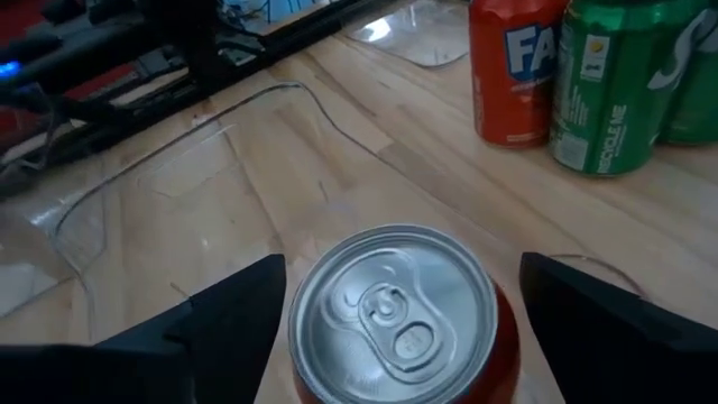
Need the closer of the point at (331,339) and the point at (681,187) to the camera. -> The point at (331,339) is closer to the camera.
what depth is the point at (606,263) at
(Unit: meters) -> Somewhere near 0.211 m.
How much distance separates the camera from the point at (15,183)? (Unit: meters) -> The camera is 0.500 m from the point at (15,183).
